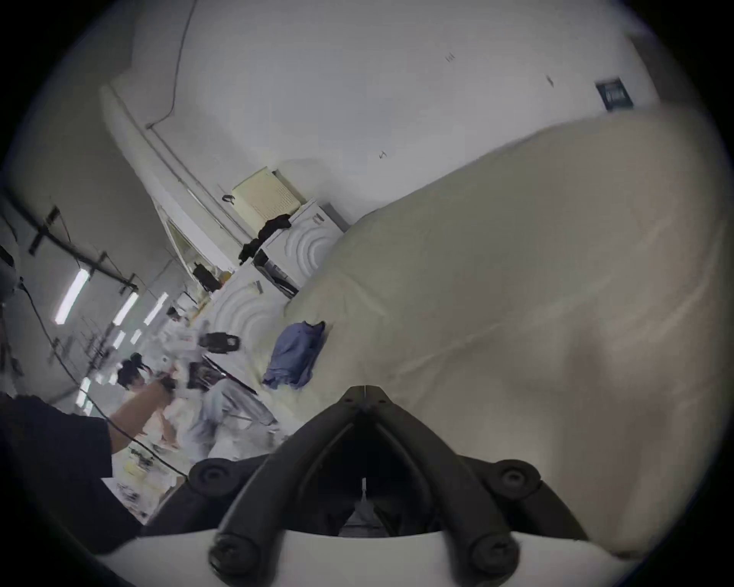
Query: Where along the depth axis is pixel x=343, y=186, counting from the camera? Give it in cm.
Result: 137.7 centimetres
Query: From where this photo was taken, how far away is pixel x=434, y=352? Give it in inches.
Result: 11.2 inches
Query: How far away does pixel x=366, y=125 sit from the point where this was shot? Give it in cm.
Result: 95.8 centimetres
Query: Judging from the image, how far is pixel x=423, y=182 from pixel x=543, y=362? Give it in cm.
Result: 116.3 centimetres
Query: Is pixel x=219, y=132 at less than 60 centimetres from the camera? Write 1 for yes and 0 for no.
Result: 0
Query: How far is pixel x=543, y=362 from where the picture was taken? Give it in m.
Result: 0.169 metres
